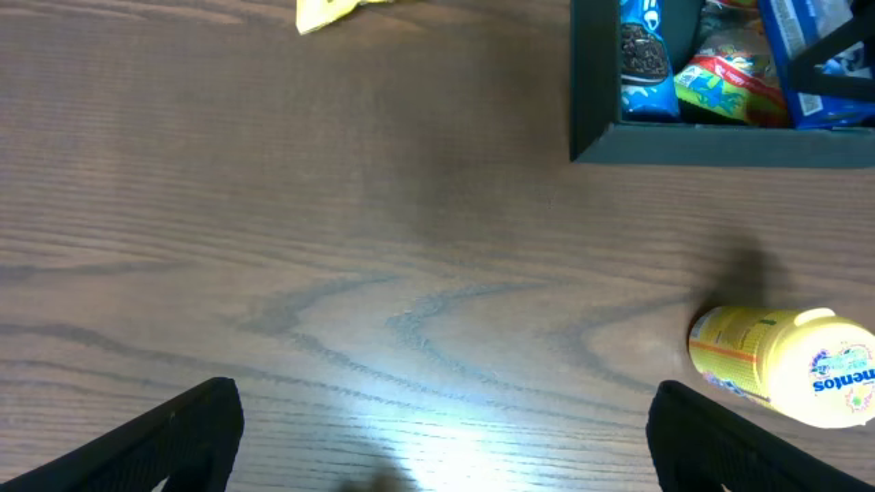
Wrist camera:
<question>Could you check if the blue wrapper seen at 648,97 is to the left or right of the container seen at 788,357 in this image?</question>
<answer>Left</answer>
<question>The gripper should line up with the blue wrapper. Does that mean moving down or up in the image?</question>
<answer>Up</answer>
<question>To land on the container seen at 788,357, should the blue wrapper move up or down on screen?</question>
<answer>Down</answer>
